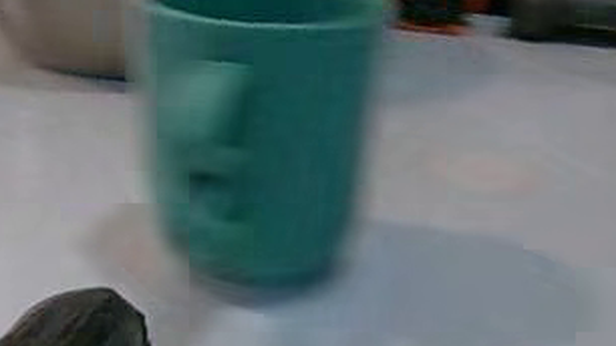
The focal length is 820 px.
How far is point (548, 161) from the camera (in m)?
0.42
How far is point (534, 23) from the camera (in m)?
0.64
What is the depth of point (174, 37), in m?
0.23
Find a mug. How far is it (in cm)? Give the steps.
Position in the image: (260, 119)
Edges: (145, 114), (362, 145)
Size in pixels = sqrt((362 - 145)**2 + (145 - 114)**2) = 219 px
Real size ~ 6.9 cm
Depth = focal length * real size / size in pixels = 820 * 6.9 / 219 = 25.8 cm
